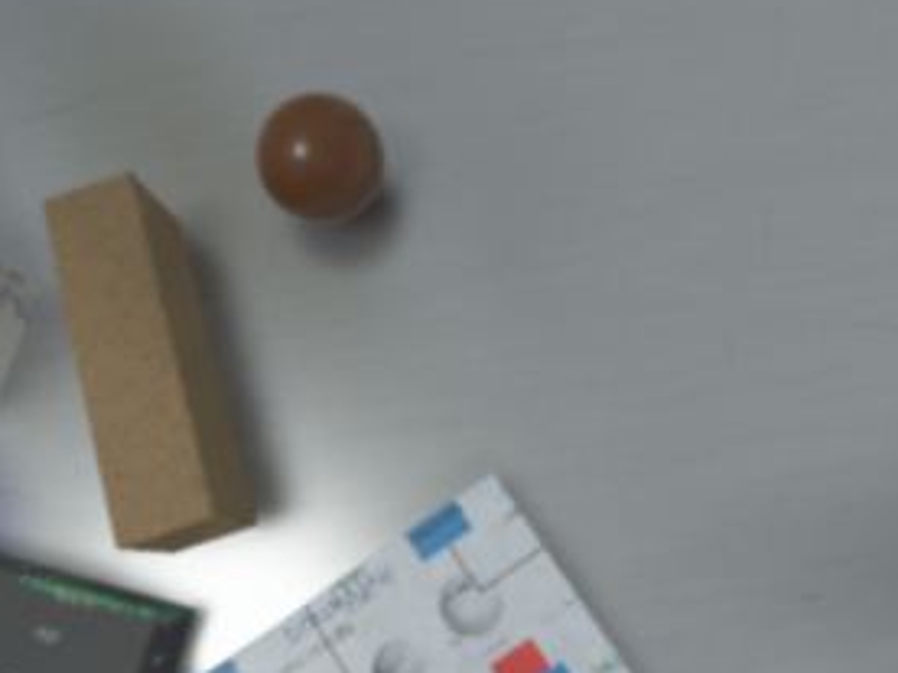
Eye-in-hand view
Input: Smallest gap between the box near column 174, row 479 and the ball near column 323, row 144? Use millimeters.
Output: 35
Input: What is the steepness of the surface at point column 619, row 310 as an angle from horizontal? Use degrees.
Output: 0
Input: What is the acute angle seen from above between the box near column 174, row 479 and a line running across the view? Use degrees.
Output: 72
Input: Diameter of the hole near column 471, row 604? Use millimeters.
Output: 19
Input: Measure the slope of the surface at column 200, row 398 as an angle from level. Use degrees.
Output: 89
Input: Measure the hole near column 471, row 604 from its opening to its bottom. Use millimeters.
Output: 7
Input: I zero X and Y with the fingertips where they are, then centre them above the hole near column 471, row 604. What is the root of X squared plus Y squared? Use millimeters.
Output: 28
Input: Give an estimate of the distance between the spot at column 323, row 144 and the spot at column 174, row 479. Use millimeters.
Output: 110
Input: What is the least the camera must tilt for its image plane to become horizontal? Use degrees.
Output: 17
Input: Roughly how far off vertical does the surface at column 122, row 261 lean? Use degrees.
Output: 90
